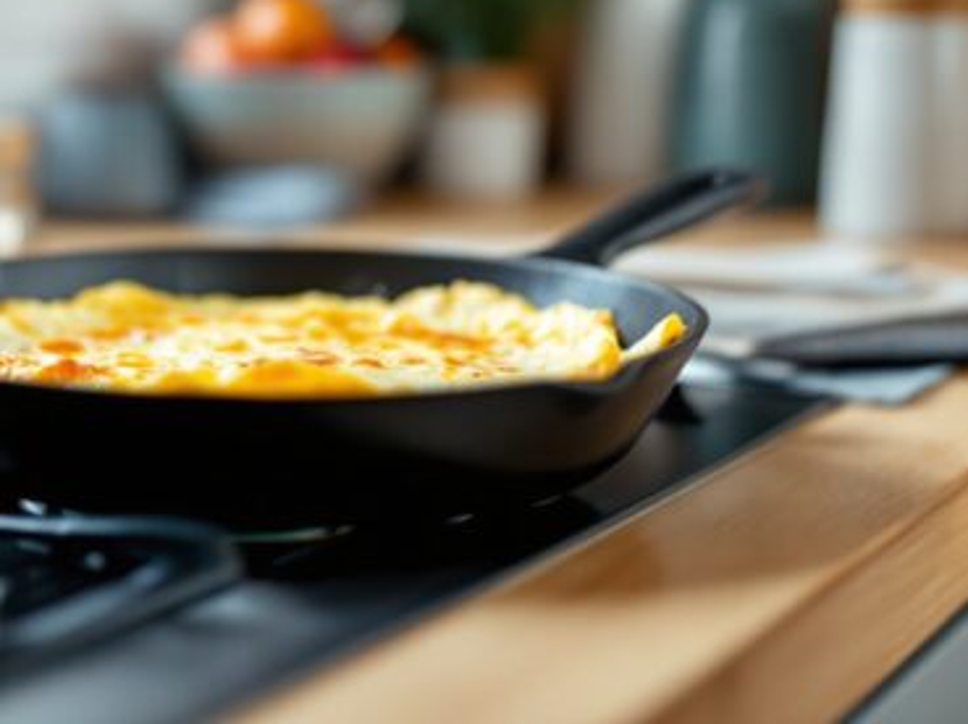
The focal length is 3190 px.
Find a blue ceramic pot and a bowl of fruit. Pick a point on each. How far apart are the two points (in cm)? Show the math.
Blue ceramic pot: at (754, 59), depth ≈ 267.5 cm
Bowl of fruit: at (297, 90), depth ≈ 257.7 cm
Offset in the image plane ≈ 38.6 cm
Depth offset = 267.5 - 257.7 = 9.8 cm
Straight-line distance = √(offset in the image plane² + depth offset²) = √(38.6² + 9.8²) = 39.8 cm
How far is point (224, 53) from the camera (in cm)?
261.4
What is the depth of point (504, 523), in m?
1.612
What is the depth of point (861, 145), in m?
2.523
